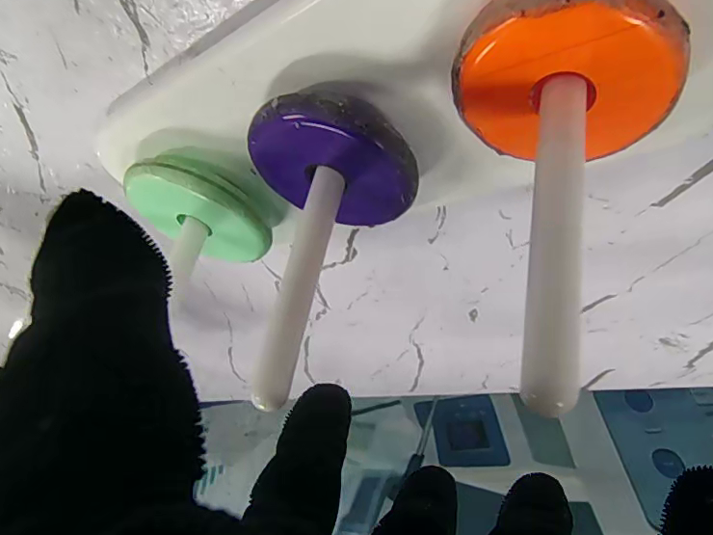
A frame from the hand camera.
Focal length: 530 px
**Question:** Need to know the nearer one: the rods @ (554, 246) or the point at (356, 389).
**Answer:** That's the rods @ (554, 246).

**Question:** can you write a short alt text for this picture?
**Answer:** a black gripper hand near a white base with colourful rings on pale pegs.

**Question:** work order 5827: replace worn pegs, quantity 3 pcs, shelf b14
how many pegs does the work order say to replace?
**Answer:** it says to replace 3 pcs.

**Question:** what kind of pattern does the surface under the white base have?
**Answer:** white marble with grey veins

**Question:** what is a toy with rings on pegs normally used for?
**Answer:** it's normally used by young kids to practise stacking and sorting.

